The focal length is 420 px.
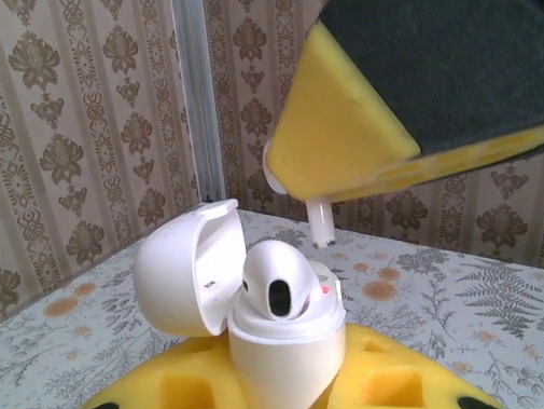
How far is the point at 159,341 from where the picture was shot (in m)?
0.476

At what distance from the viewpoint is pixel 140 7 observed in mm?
675

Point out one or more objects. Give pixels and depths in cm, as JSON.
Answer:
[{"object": "metal corner post", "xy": [190, 68], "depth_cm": 77.3}, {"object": "white charging case", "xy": [289, 365], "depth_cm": 6.5}]

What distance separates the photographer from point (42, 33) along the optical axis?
0.552 metres

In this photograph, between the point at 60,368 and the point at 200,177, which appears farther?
the point at 200,177

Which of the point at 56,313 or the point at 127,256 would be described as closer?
the point at 56,313

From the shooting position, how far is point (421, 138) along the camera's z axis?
0.077m

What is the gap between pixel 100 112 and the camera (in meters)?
0.647

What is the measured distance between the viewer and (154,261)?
6.8 cm

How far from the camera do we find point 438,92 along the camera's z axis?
2.98 inches

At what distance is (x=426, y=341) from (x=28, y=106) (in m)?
0.568

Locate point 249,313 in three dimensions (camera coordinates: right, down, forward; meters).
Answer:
(-0.004, 0.018, 0.068)

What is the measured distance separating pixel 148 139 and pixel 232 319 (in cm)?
71.1

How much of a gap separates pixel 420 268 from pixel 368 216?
0.567 ft

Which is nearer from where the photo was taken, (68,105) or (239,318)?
(239,318)

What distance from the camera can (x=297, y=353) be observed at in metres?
0.064

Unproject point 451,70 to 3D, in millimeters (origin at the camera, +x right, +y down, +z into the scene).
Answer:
(33, -24, 75)
